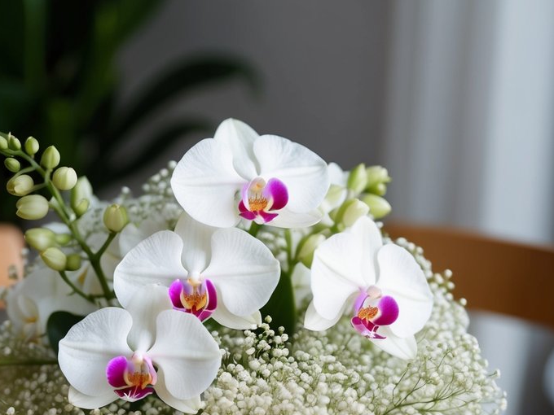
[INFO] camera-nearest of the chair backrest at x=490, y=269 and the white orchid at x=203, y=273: the white orchid
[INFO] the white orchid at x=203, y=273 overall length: 3.0 inches
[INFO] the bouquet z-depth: 29.7 inches
